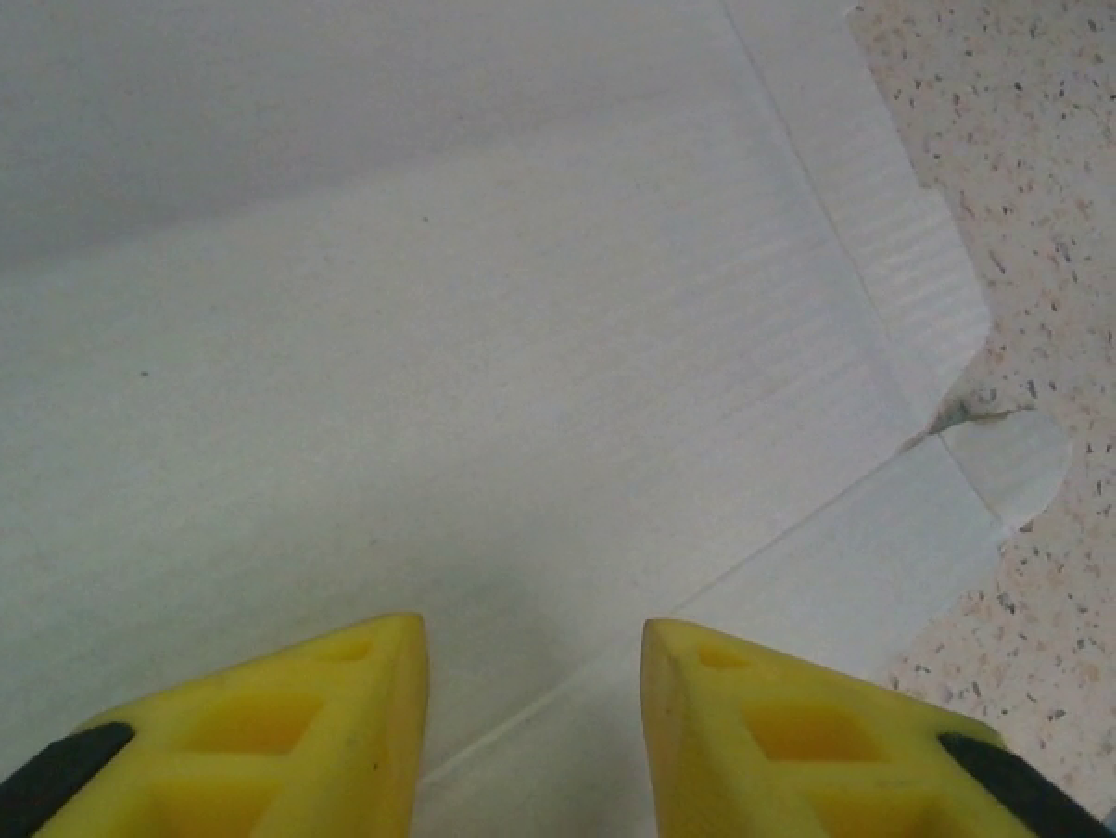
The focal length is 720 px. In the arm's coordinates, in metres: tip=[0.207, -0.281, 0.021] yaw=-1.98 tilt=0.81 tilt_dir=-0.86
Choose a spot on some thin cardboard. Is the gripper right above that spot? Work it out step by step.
Thin cardboard: pixel (516, 295)
Where the gripper would land: (501, 648)
Error right in the picture ≈ 0.002 m
Error up in the picture ≈ 0.053 m
Picture right, in the arm's axes = (cos(yaw), sin(yaw)) = (cos(-1.98), sin(-1.98)) = (-0.398, -0.917)
Picture up, in the arm's axes = (-sin(yaw), cos(yaw)) = (0.917, -0.398)
Move = error right · picture right + error up · picture up = 0.002 · (-0.398, -0.917) + 0.053 · (0.917, -0.398) = (0.048, -0.023) m
Goal = tip + move = (0.207, -0.281) + (0.048, -0.023) = (0.255, -0.304) m
Length of the move = √(0.048² + (-0.023)²) = 0.053 m
Lined up (within 0.02 m)? 0.053 ≥ 0.02, so no
